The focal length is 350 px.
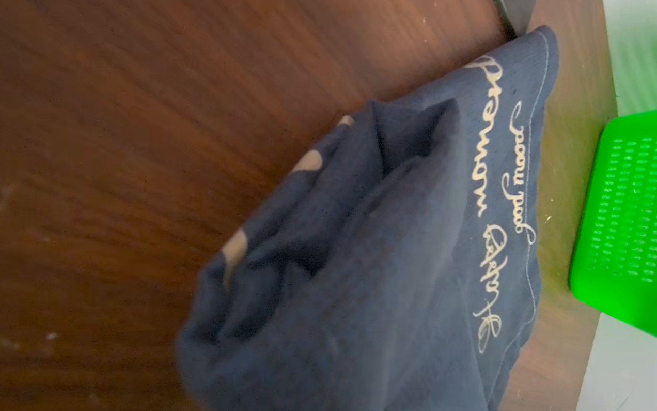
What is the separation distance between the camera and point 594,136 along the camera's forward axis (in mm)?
380

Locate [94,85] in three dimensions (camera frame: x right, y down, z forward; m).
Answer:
(-0.049, -0.024, 0.076)

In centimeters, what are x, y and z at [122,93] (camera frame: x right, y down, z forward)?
(-4.5, -2.3, 7.9)

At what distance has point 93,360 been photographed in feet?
0.277

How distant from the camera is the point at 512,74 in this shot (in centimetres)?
16.5

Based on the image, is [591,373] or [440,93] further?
[591,373]

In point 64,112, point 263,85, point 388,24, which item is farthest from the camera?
point 388,24

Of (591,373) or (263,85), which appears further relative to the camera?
(591,373)

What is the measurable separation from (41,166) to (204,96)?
3.6cm

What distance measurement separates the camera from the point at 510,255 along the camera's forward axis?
203 millimetres

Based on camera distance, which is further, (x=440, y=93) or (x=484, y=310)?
(x=484, y=310)

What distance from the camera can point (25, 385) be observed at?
0.077 meters

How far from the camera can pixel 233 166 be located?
99mm

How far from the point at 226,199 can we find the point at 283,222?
0.055 ft

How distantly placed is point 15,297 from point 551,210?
35.5 centimetres

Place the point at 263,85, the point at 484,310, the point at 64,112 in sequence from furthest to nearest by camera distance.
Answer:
the point at 484,310, the point at 263,85, the point at 64,112

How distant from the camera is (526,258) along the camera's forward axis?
0.223 metres

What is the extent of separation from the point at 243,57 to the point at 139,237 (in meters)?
0.051

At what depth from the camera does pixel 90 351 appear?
84 mm

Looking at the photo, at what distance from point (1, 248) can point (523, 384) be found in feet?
1.298

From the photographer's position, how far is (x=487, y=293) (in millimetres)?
190

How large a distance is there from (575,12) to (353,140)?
0.285 m

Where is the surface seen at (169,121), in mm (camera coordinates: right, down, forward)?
(-38, -19, 86)
